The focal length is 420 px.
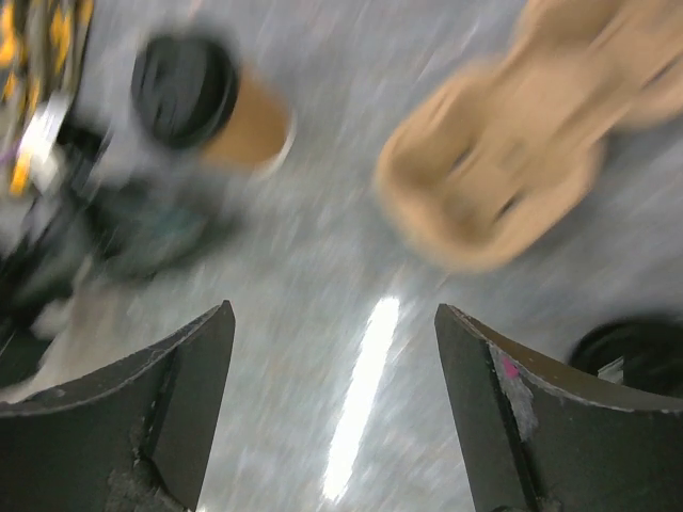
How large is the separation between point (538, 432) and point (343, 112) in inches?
11.34

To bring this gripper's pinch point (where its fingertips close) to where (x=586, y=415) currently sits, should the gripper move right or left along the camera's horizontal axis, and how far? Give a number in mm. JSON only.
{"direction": "right", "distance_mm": 38}

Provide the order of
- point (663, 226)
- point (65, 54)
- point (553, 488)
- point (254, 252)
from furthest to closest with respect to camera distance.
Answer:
point (65, 54) → point (254, 252) → point (663, 226) → point (553, 488)

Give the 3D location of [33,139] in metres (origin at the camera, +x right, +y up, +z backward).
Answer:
(-0.249, 0.096, -0.336)

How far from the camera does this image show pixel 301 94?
34.2 centimetres

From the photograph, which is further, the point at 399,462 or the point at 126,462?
the point at 399,462

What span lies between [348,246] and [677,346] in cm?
19.8

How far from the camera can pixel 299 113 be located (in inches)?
13.42

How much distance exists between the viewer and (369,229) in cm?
30.2

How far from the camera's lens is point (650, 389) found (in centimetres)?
20.9

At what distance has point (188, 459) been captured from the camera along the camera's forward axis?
104 millimetres

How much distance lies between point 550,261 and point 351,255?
0.131 metres

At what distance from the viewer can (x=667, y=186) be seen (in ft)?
0.740

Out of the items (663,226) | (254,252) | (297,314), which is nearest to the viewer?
(663,226)

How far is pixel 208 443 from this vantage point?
12.0 cm

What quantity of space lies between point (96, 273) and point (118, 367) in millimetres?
290

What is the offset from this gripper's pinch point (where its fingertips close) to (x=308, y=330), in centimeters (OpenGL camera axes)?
(-2.1, -3.4, -16.6)

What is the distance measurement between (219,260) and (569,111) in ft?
0.918

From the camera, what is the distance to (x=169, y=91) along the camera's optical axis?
258 mm

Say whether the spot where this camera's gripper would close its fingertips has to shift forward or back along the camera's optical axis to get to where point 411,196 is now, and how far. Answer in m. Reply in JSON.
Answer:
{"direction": "forward", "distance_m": 0.096}

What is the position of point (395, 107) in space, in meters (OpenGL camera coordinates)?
(0.041, 0.109, -0.303)

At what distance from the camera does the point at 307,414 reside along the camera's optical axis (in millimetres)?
308

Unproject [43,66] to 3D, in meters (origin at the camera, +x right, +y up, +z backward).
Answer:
(-0.338, 0.217, -0.471)

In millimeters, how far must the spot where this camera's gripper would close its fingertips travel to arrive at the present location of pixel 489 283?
148

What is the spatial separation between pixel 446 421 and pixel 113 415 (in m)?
0.234

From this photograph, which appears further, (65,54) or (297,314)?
(65,54)
